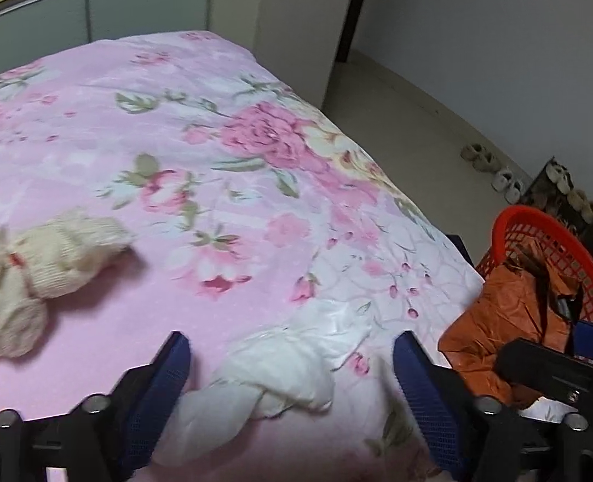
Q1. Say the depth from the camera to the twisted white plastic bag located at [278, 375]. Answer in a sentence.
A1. From where the picture was taken, the twisted white plastic bag located at [278, 375] is about 12.2 centimetres away.

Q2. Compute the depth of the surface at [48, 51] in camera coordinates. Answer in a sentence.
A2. The z-distance from the camera to the surface at [48, 51] is 63.0 centimetres.

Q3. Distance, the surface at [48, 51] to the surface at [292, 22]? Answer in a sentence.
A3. The segment joining the surface at [48, 51] and the surface at [292, 22] has a length of 69.1 centimetres.

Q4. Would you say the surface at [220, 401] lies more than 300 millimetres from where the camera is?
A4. No

